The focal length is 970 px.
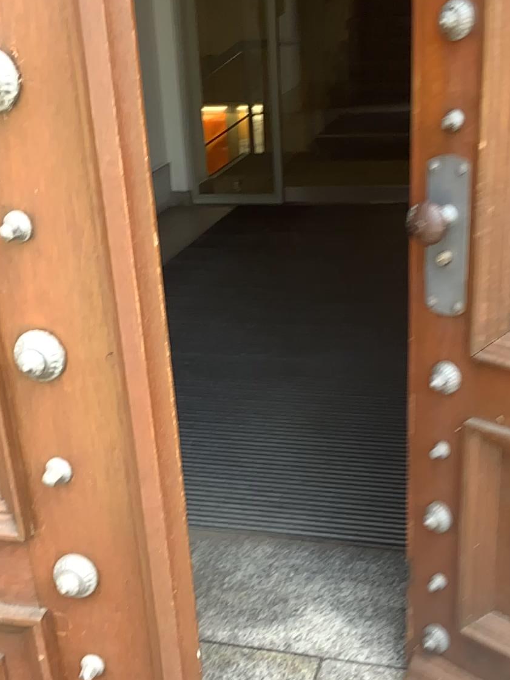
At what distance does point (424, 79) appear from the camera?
1.63 m

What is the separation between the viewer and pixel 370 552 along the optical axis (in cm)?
263

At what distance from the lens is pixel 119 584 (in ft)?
4.06

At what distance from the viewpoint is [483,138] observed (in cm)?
158

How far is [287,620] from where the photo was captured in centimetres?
235

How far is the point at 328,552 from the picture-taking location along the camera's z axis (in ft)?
8.63

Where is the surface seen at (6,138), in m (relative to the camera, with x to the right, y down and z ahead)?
(-0.27, -0.21, 1.05)

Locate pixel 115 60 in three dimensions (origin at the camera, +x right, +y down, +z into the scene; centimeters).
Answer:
(-14, -27, 96)

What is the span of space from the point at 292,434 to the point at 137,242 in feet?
7.91

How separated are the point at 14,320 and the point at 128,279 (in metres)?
0.17

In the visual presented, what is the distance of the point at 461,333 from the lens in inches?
68.4

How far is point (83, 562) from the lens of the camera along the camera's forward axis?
4.05 ft

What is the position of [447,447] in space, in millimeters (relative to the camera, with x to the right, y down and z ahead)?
(359, 202, 1812)

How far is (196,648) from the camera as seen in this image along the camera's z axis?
88.4 inches
